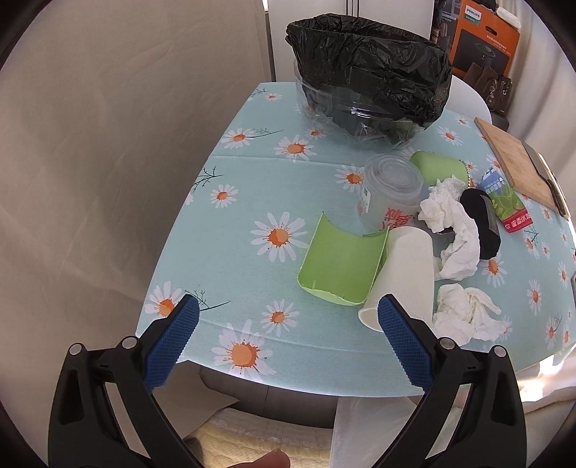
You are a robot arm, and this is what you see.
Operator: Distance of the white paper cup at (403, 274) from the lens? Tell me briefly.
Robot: Close to 16.3 centimetres.
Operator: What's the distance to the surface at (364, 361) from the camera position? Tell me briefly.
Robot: 18.1 centimetres.
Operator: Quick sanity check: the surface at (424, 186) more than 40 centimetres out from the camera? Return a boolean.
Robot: False
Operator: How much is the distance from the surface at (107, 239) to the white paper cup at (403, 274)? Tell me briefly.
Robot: Around 47.7 centimetres.
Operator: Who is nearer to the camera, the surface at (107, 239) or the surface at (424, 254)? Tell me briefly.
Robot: The surface at (424, 254), by the look of it.
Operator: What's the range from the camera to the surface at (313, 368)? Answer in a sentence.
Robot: Its depth is about 18.2 centimetres.
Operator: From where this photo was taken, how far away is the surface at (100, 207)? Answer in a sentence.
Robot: The depth is 30.3 centimetres.
